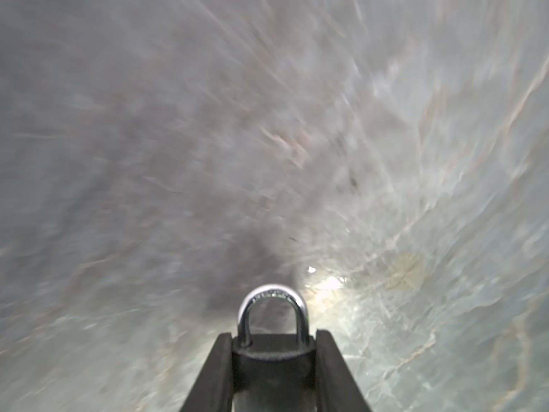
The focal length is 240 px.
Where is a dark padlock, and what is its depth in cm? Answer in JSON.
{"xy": [275, 396], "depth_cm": 6.4}
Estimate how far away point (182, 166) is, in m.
0.11
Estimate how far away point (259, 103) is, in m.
0.10
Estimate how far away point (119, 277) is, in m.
0.11
